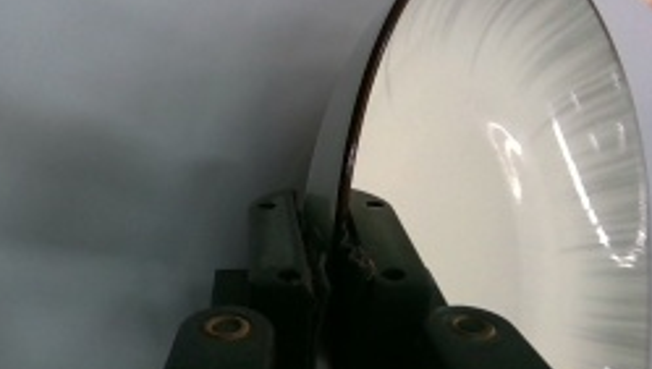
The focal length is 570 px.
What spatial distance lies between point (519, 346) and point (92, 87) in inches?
4.00

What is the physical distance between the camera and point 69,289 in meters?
0.11

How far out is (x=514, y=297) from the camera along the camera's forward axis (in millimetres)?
208

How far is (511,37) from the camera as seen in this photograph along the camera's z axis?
190mm

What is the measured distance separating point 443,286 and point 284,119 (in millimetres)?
78

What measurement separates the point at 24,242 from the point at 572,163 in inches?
7.24

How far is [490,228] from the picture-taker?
0.670 feet

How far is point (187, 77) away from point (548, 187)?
139 mm

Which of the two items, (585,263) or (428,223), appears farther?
(585,263)

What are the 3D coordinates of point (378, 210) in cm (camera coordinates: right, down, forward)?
(0.9, 0.5, 10.2)

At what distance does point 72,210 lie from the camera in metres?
0.12

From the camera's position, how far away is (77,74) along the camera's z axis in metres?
0.12

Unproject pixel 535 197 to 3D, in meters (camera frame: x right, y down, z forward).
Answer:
(0.075, 0.005, 0.214)

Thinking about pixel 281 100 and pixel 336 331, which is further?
pixel 281 100

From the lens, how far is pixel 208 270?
135 millimetres

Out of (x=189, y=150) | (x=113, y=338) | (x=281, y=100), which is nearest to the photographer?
(x=113, y=338)

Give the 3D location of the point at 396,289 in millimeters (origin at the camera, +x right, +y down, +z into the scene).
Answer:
(9, 14, 78)

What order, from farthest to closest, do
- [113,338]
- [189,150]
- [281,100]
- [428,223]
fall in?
[428,223] > [281,100] > [189,150] > [113,338]

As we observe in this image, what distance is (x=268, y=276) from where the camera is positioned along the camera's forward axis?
3.15 inches

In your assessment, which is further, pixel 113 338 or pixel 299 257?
pixel 113 338

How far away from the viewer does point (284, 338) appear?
7.8cm

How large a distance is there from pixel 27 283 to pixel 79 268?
0.01 m
